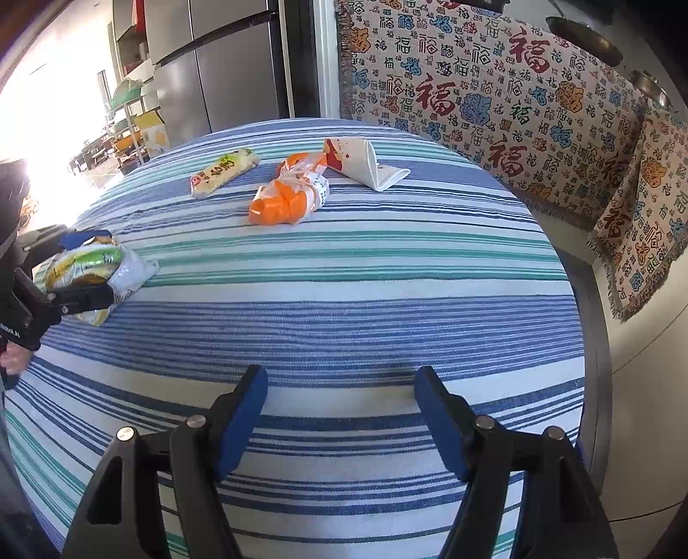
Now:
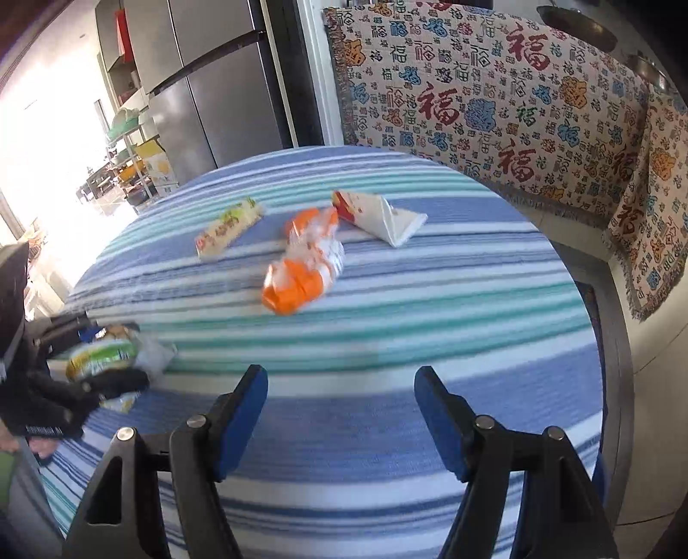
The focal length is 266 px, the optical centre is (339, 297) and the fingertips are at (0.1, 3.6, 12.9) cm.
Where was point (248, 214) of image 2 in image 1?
[243, 160]
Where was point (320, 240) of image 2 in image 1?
[308, 172]
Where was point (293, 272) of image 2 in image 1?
[280, 189]
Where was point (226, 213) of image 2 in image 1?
[223, 157]
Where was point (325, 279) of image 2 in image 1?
[309, 202]
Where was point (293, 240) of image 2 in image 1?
[283, 173]
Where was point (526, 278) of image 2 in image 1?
[504, 229]
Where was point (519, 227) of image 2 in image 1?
[500, 193]
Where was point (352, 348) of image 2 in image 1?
[333, 262]
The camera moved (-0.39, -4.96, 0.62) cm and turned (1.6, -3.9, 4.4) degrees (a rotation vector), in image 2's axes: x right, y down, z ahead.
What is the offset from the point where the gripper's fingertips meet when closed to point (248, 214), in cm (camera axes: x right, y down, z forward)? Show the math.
Same point in image 1: (243, 160)
Lens distortion: too large to triangulate
Depth ~ 25.5 cm
Right of the camera ~ -9.5 cm
Down from the camera ~ -8.6 cm
Offset = (right, down, depth) - fingertips = (-9.5, -8.6, 25.5) - (0.1, 3.6, 12.9) = (-9.6, -12.2, 12.6) cm
Is that point where the fingertips would close? no
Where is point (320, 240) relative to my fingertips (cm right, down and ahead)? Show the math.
Same point in image 1: (308, 172)
Lens distortion: too large to triangulate
Depth ~ 18.9 cm
Right of the camera ~ -1.4 cm
Down from the camera ~ -4.2 cm
Offset = (right, down, depth) - fingertips = (-1.4, -4.2, 18.9) - (0.1, 3.6, 12.9) = (-1.5, -7.8, 6.0) cm
Is that point where the fingertips would close? no
